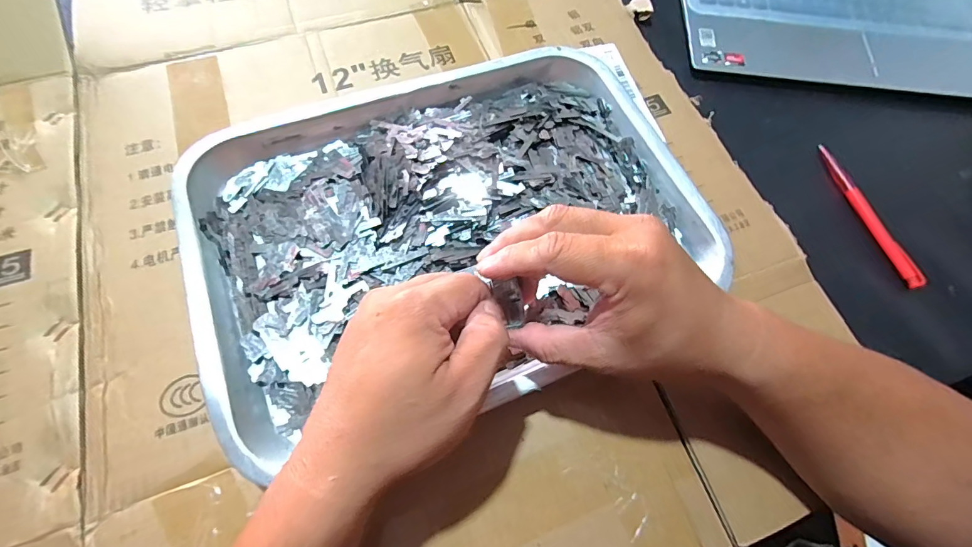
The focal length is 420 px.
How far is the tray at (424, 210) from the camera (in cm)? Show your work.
Edge pixels: (202, 390), (693, 180)
True span parallel to the image plane ~ 41.7 cm
Span in pixels = sqrt((693 - 202)**2 + (390 - 180)**2) = 534 px
Distance from the camera = focal length * true span / span in pixels = 420 * 41.7 / 534 = 32.8 cm
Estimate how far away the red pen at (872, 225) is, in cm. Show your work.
Edge pixels: (817, 148), (922, 287)
True span parallel to the image plane ~ 15.0 cm
Span in pixels = sqrt((922 - 817)**2 + (287 - 148)**2) = 174 px
Distance from the camera = focal length * true span / span in pixels = 420 * 15.0 / 174 = 36.2 cm
